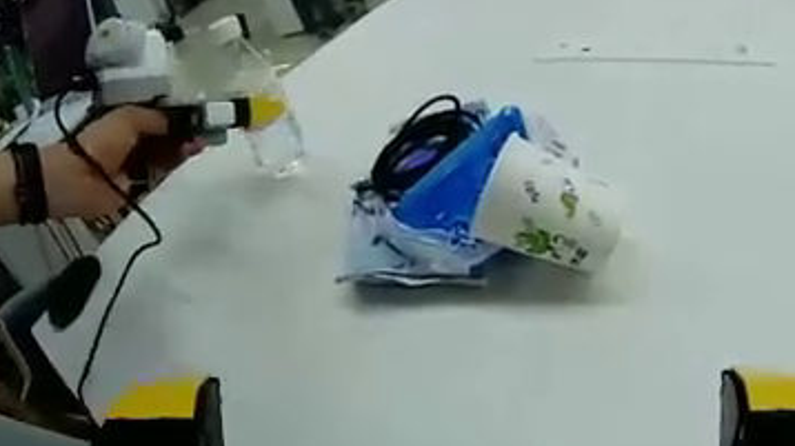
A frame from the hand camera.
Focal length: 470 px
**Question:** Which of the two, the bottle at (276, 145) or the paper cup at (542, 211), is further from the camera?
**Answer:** Looks like the bottle.

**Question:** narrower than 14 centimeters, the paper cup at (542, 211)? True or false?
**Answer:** true

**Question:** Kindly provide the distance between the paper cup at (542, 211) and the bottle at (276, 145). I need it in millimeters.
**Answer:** It's about 312 millimeters.

